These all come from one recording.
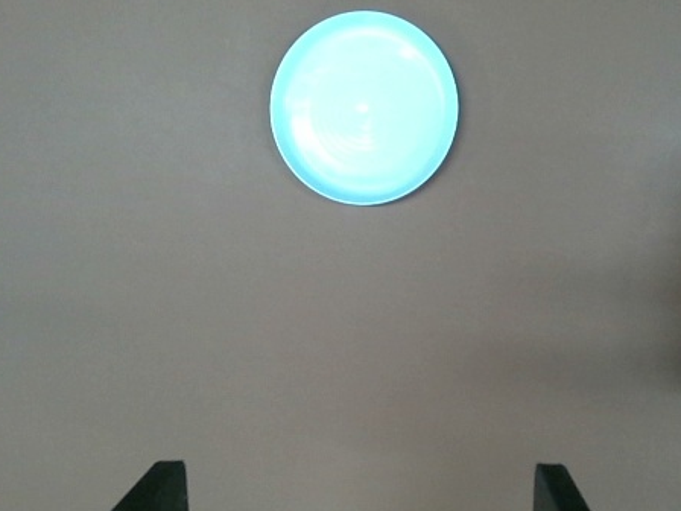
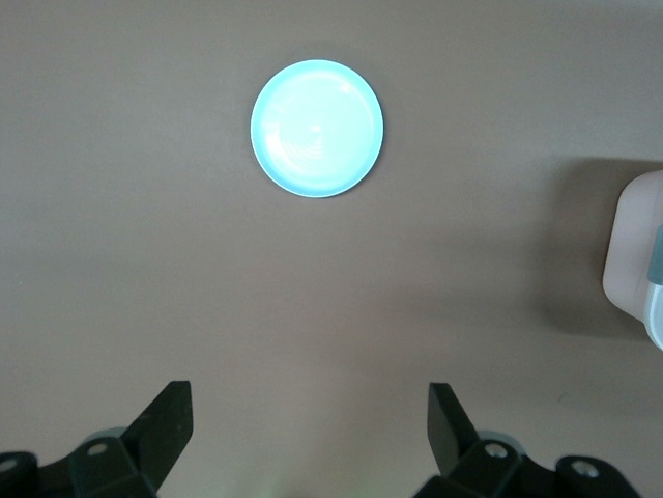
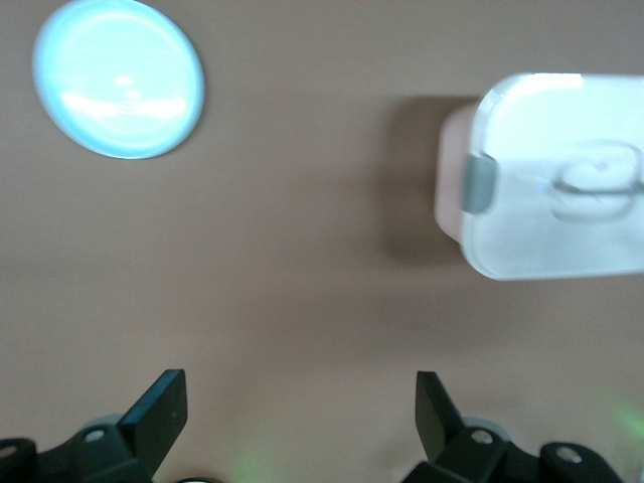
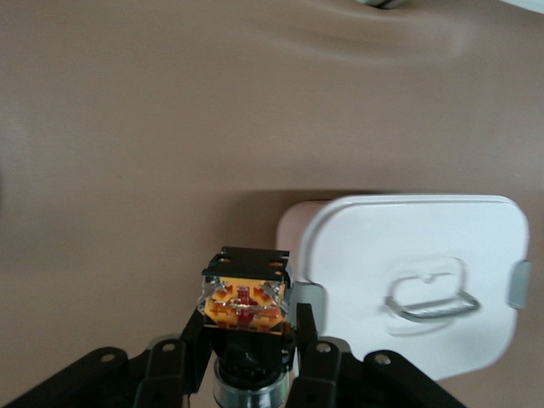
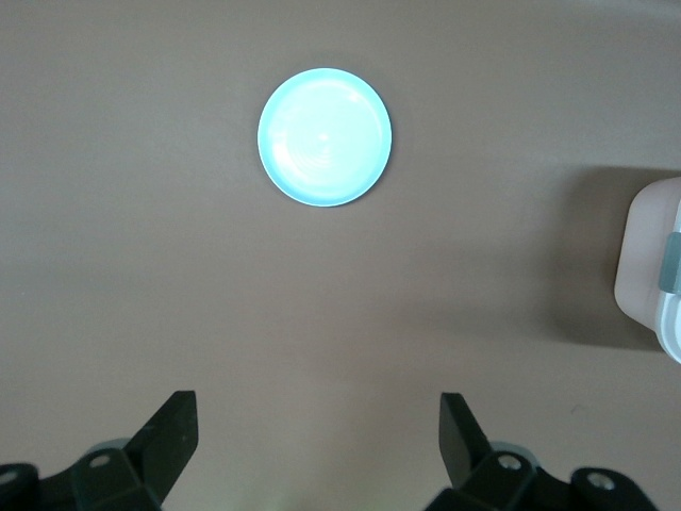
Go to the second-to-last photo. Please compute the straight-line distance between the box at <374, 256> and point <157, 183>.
Around 27.4 cm
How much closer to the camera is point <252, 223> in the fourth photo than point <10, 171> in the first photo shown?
20.1 cm
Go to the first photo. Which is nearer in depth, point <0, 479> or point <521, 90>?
Point <521, 90>
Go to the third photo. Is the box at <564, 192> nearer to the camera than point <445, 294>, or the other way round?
The box at <564, 192>
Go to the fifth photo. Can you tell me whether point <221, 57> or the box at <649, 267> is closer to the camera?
The box at <649, 267>
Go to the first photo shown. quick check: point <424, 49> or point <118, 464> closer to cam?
Point <424, 49>
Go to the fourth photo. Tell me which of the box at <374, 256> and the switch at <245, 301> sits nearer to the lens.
The switch
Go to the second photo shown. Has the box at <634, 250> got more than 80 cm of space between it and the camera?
No
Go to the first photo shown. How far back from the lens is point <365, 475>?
Around 63.9 cm
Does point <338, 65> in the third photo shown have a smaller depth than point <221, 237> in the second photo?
Yes
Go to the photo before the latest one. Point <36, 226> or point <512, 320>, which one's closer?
Point <36, 226>
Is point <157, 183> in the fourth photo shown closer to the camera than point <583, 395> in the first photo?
Yes
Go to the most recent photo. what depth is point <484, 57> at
Around 55.2 cm
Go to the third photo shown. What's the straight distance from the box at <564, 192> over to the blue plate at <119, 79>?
Around 56.0 cm
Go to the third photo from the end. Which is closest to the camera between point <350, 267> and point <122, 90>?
Point <122, 90>
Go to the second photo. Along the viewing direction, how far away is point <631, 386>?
Around 60.6 cm
